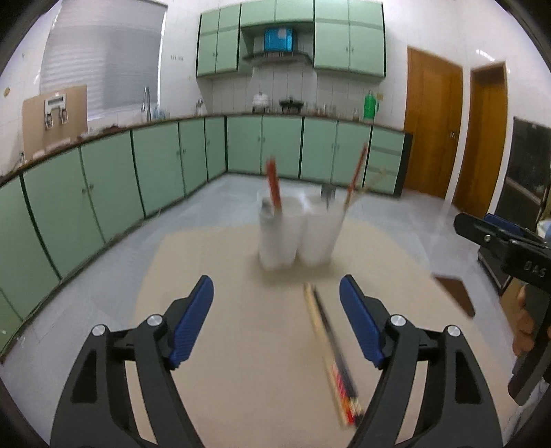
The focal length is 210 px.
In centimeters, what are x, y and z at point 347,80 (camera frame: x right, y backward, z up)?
(89.1, -208.5, 181.6)

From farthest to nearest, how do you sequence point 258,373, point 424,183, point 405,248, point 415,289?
point 424,183 > point 405,248 > point 415,289 > point 258,373

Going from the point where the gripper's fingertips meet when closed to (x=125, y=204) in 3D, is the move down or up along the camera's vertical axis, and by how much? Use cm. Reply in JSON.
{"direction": "up", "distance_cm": 18.9}

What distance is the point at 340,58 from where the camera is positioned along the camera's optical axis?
1.643 metres

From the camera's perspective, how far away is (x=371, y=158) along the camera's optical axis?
2003 mm

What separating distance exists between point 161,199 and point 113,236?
551mm

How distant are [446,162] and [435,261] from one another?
1.917 m

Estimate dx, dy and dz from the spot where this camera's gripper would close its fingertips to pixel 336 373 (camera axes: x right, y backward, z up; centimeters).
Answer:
(7.4, -7.6, -14.5)

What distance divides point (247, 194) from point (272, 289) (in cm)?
176.2

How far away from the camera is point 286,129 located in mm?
2145

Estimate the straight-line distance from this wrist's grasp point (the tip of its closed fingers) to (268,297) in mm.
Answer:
205

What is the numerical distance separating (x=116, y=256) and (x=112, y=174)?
0.543 metres

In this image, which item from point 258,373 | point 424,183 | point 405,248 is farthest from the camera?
point 424,183

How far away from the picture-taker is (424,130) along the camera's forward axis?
2.049 meters

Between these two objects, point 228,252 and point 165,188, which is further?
point 165,188

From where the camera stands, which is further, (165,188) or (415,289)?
(165,188)

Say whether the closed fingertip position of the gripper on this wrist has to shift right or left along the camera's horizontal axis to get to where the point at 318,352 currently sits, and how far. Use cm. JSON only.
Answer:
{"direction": "right", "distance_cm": 5.4}

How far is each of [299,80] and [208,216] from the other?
2091mm

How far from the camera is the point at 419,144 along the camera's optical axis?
217.0cm

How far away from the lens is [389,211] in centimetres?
184.8

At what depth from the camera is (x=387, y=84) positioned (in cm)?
194.0

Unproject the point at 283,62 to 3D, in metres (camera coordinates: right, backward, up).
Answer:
(0.080, -2.048, 2.023)

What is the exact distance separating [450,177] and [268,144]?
8.435ft

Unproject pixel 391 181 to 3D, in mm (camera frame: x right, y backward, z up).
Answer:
(1253, -2047, 493)

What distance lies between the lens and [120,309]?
30.02 inches

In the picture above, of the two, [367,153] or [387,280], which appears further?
[367,153]

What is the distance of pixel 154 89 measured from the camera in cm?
163.7
